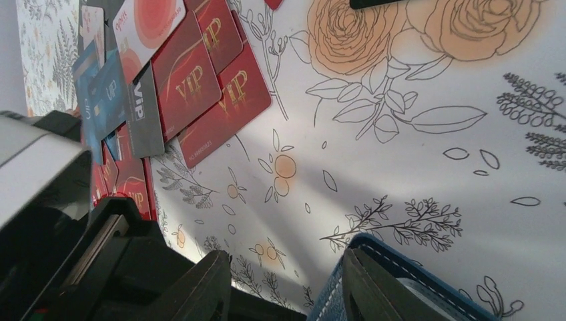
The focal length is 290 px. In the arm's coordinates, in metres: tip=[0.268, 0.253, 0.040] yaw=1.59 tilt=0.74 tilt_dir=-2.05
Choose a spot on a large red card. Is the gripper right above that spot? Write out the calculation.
Large red card: pixel (130, 182)
Spot straight below the gripper: (338, 237)
Offset right in the image: about -0.204 m
Offset up in the image: about 0.002 m
Image right, in the arm's axes = (cos(yaw), sin(yaw)) = (cos(1.59), sin(1.59)) = (-0.019, 1.000)
Image up, in the arm's axes = (-sin(yaw), cos(yaw)) = (-1.000, -0.019)
Move = offset right * image right + offset up * image up = -0.204 * (-0.019, 1.000) + 0.002 * (-1.000, -0.019) = (0.002, -0.204) m
New position = tip + move = (0.268, 0.253) + (0.002, -0.204) = (0.270, 0.049) m
Distance to move = sqrt(0.002^2 + (-0.204)^2) = 0.204 m
Lined up (within 0.02 m)? 0.204 >= 0.02, so no
